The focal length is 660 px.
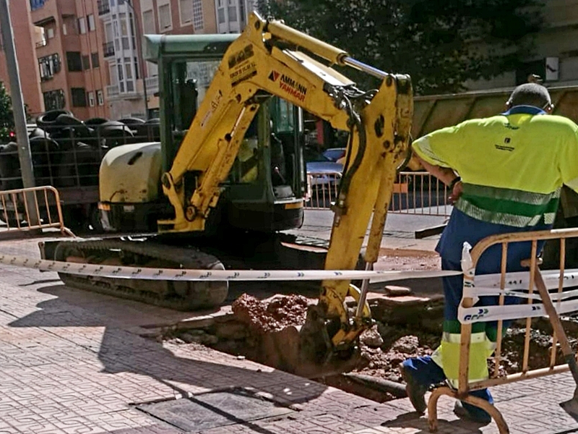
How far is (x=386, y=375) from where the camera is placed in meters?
5.77

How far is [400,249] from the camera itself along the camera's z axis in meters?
11.4

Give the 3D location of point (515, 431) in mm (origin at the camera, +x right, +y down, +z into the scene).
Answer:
(1302, 1231, 3800)

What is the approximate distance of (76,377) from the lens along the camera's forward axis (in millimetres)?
5015

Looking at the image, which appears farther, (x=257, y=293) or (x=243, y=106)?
(x=257, y=293)

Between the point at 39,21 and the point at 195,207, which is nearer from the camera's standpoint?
the point at 195,207

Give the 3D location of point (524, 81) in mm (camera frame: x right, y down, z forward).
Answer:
(8427, -4839, 23622)

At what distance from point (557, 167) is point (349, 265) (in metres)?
1.87

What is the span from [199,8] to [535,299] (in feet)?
124

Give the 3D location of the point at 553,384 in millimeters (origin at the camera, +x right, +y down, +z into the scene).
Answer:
(1828, 1158, 4578)

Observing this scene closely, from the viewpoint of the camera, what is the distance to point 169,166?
306 inches

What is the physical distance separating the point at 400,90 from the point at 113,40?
4527cm

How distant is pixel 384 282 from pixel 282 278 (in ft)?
12.7

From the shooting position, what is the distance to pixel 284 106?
841 cm

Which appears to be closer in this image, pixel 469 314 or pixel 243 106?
pixel 469 314

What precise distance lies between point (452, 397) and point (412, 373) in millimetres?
295

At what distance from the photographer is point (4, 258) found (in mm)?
5677

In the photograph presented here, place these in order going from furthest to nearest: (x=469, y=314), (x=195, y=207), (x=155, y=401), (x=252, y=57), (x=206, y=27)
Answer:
(x=206, y=27), (x=195, y=207), (x=252, y=57), (x=155, y=401), (x=469, y=314)

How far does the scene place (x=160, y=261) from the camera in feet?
24.8

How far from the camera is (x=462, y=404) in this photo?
4.05m

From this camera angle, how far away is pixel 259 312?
6438 millimetres

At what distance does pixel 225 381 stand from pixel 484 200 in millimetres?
2348

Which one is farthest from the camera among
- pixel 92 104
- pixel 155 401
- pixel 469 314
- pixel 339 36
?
pixel 92 104
